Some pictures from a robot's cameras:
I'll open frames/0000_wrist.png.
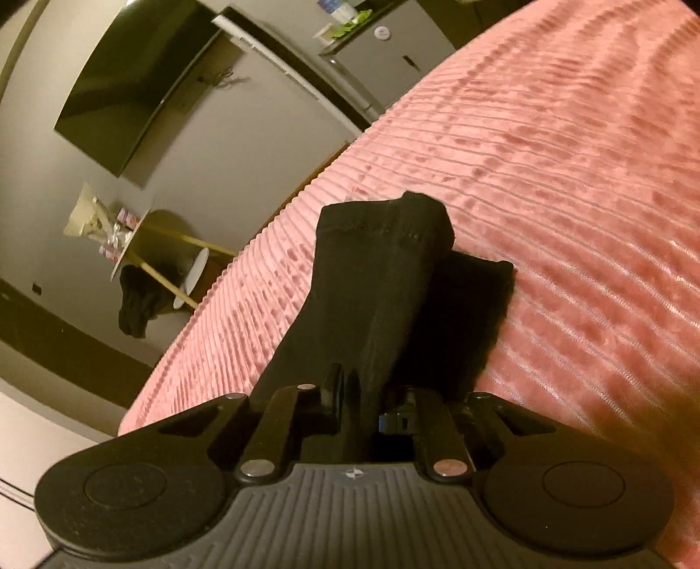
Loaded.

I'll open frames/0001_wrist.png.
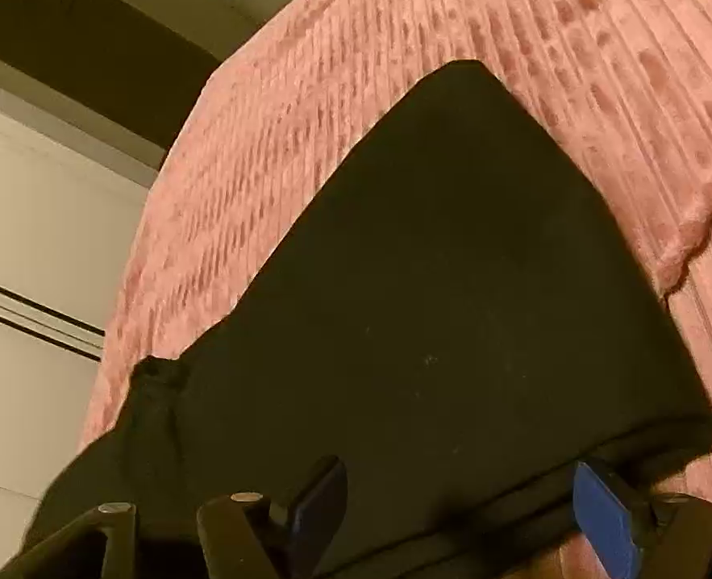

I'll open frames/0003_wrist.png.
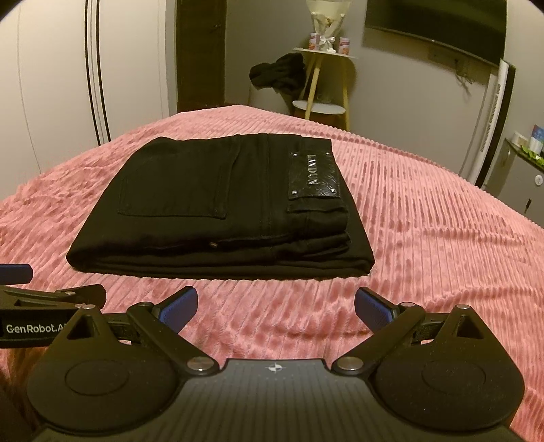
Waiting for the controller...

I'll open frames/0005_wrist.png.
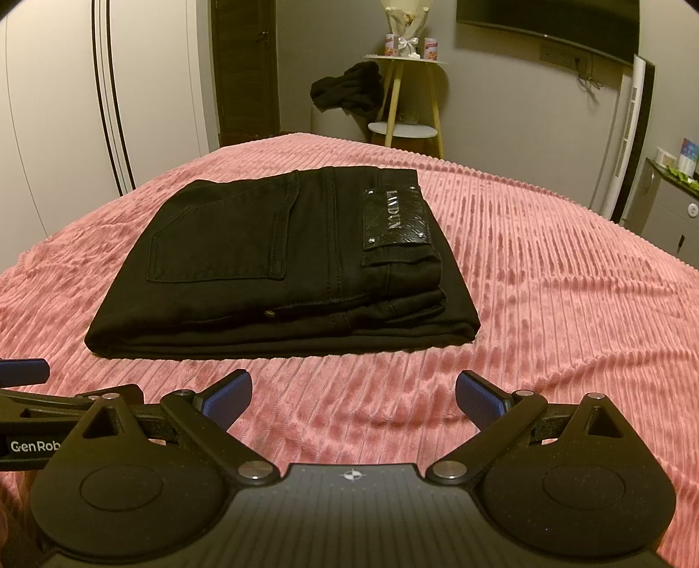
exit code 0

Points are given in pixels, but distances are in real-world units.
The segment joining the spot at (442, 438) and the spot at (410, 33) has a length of 68.3 inches.
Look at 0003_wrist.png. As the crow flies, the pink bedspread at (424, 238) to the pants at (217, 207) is 10.1 inches.
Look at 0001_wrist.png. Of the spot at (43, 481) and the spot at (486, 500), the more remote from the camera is the spot at (43, 481).
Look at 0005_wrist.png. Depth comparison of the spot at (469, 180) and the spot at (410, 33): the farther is the spot at (410, 33).
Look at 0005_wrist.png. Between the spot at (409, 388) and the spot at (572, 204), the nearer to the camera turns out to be the spot at (409, 388).
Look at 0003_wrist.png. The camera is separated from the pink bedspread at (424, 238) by 11.5 inches.
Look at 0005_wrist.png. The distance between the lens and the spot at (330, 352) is 9.6 inches.
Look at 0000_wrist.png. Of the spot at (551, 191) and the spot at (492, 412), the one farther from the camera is the spot at (551, 191).
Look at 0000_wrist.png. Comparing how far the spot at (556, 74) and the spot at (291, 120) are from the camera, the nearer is the spot at (556, 74).
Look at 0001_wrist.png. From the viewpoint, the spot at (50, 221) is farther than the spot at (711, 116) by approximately 46.9 inches.
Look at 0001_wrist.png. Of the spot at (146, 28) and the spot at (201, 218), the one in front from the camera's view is the spot at (201, 218).
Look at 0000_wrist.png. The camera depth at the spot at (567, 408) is 3.8 inches.
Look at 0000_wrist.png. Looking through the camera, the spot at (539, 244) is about 5.2 inches away.
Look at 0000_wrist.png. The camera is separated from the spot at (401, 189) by 9.1 inches.
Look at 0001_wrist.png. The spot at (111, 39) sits 97.4 inches from the camera.
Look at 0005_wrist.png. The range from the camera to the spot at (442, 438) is 7.7 inches.
